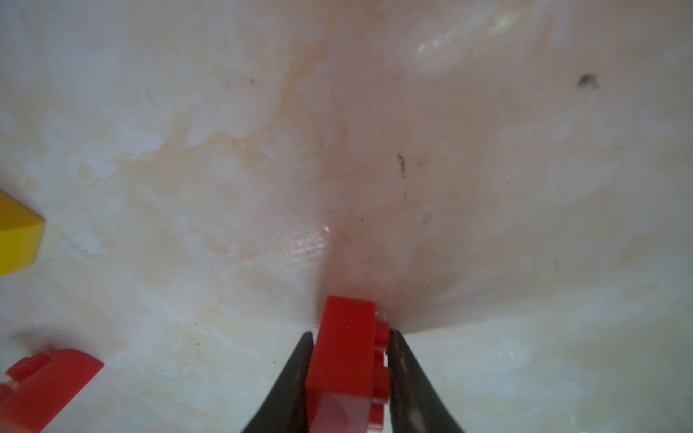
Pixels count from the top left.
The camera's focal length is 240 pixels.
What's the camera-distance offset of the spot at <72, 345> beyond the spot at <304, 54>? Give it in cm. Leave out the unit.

7.5

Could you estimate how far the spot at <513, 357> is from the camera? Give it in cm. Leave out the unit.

9.8

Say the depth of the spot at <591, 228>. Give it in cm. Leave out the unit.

7.1

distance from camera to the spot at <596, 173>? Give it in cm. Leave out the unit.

6.5

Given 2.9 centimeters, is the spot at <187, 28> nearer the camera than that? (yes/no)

no

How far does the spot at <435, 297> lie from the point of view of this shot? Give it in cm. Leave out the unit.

9.0

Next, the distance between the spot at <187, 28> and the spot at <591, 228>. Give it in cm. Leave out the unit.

12.3

